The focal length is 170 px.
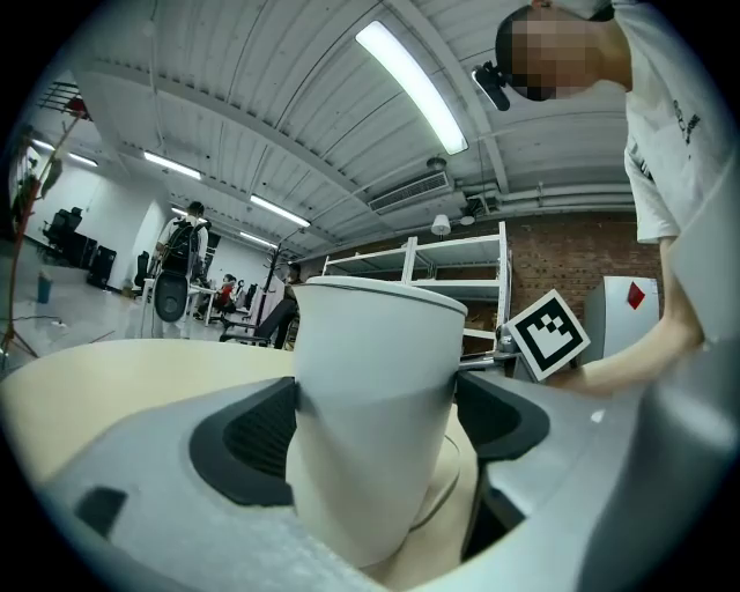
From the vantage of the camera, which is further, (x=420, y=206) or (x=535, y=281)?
(x=420, y=206)

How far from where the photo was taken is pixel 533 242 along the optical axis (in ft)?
5.24

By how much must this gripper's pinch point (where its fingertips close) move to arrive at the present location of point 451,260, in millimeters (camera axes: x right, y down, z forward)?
(964, -479, 1989)

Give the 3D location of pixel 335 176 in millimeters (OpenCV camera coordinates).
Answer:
(-566, -1709, 2220)

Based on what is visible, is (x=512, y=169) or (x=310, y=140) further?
(x=310, y=140)

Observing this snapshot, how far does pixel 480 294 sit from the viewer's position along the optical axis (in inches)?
66.97

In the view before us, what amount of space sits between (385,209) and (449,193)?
102.4cm

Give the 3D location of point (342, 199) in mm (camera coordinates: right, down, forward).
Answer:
(-535, -1578, 2676)

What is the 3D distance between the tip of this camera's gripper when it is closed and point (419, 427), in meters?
0.05

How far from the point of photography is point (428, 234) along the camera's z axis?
8.892 ft

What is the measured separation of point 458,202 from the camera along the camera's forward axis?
1963mm

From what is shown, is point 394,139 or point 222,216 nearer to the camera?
point 394,139

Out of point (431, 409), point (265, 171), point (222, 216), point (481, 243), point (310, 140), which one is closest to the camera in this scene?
point (431, 409)

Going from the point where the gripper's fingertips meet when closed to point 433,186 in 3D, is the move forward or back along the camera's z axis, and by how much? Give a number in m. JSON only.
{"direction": "forward", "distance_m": 1.770}

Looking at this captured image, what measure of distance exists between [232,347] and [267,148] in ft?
9.29

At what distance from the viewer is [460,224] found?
91.37 inches

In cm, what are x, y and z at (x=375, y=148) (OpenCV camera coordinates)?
(0.2, -178.0, 177.1)

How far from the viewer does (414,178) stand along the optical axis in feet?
6.90

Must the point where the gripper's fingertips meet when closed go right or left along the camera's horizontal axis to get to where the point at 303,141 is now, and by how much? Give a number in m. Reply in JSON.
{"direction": "left", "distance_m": 0.937}

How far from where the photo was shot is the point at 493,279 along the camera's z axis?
6.147 feet

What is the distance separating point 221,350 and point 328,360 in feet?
2.37

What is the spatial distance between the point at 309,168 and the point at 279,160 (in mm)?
672

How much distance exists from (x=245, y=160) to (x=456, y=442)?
3818mm

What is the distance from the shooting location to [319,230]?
13.888 feet

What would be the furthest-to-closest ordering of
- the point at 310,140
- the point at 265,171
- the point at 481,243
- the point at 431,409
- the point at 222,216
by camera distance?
1. the point at 222,216
2. the point at 265,171
3. the point at 310,140
4. the point at 481,243
5. the point at 431,409

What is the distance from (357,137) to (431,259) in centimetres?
177.5

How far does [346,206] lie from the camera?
3.13m
